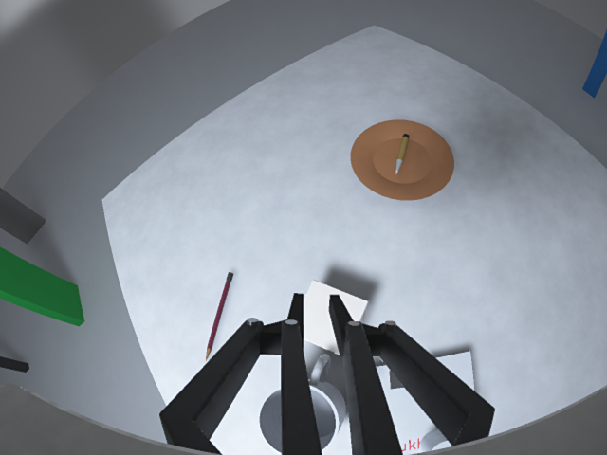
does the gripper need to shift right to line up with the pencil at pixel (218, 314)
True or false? false
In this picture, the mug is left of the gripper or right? right
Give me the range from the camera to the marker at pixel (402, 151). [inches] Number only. 18.3
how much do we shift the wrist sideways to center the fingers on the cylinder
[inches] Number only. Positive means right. 5.4
